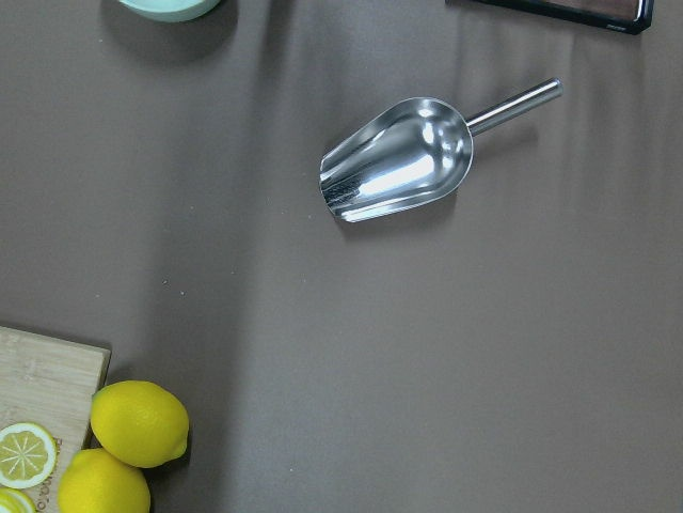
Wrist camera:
Find the depth of the metal scoop near 399,159. Give it in centimetres. Return JSON.

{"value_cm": 47.6}

From this vantage point, how far off is the spot at pixel 187,127 in centimetres? Return JSON.

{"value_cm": 48.9}

What's the depth to the spot at pixel 362,108 in centimetres? Return JSON.

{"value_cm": 50.1}

Work out how far the spot at pixel 367,403 is from the camera's viewpoint. Give it in centimetres. Return JSON.

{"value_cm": 48.4}

Distance of the spot at pixel 273,421 from the lens in centimetres? Return JSON.

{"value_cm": 47.8}

